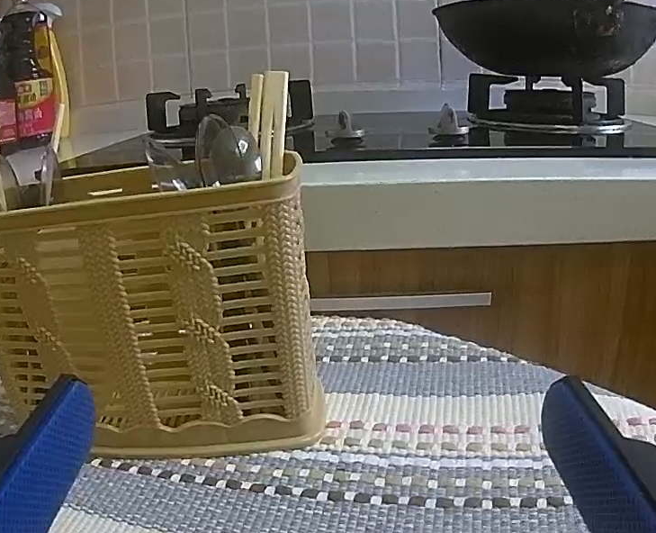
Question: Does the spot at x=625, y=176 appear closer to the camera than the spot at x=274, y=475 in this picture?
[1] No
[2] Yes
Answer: 1

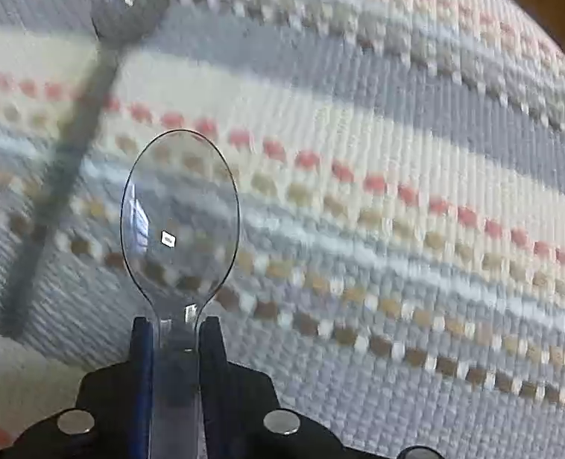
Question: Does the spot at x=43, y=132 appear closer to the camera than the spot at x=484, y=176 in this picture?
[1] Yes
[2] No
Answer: 1

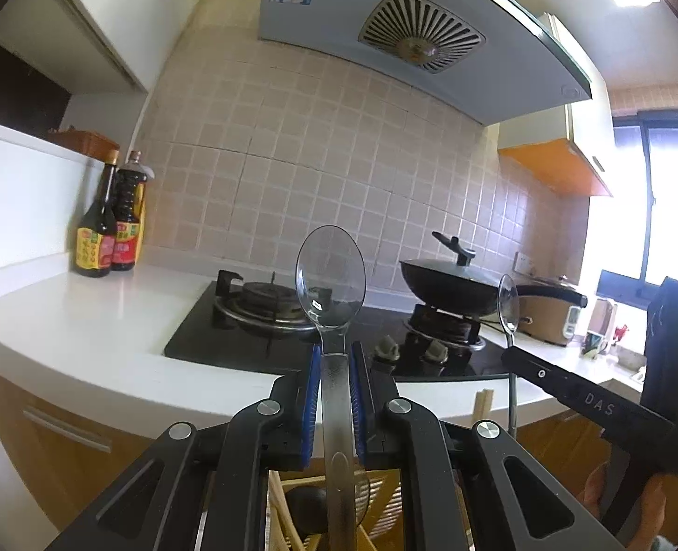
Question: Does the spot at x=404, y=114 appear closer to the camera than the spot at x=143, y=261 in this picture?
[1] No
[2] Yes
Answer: 1

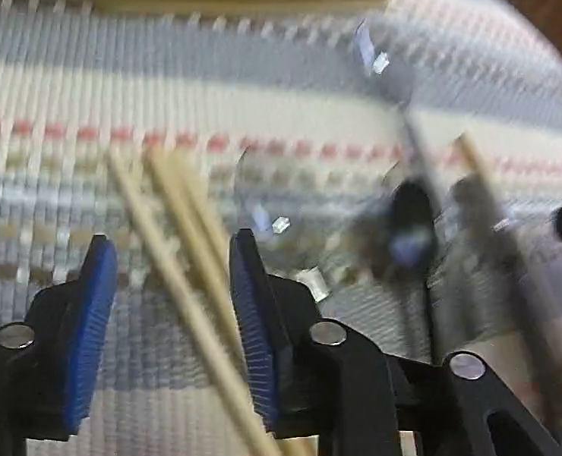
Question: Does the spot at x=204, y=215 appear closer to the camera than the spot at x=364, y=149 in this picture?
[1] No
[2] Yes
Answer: 2

